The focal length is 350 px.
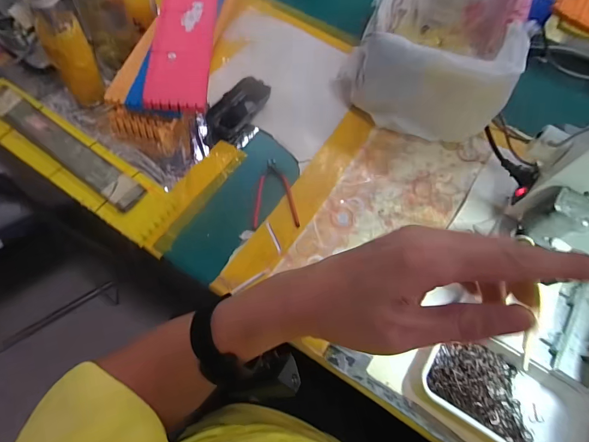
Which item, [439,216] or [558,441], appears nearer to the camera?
[558,441]

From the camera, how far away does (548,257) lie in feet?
0.66

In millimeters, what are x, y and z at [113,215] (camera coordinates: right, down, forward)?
(-236, -6, 444)

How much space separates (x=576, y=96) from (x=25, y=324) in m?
1.57

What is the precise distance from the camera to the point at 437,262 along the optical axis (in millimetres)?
212

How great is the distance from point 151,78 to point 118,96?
6.0cm

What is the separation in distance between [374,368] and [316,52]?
53.3 cm

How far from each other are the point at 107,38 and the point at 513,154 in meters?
0.65

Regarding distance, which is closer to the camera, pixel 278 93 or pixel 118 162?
pixel 118 162

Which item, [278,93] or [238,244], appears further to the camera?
[278,93]

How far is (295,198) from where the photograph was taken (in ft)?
1.67

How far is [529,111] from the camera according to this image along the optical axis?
78.1 cm

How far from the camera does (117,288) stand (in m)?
1.20

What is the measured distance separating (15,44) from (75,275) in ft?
2.70

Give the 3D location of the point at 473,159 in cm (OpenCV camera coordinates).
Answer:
(28.9, -9.7, 61.1)

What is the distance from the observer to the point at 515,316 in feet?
0.66

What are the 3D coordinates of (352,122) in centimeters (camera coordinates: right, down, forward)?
(9.1, -15.6, 59.7)

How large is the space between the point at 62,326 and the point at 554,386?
4.070 ft

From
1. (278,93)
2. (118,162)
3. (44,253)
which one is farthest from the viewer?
(44,253)

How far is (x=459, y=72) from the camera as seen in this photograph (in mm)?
479

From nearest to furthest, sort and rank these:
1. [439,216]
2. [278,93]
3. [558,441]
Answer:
[558,441]
[439,216]
[278,93]

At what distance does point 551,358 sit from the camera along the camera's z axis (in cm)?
42.1

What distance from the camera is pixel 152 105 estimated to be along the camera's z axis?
469mm
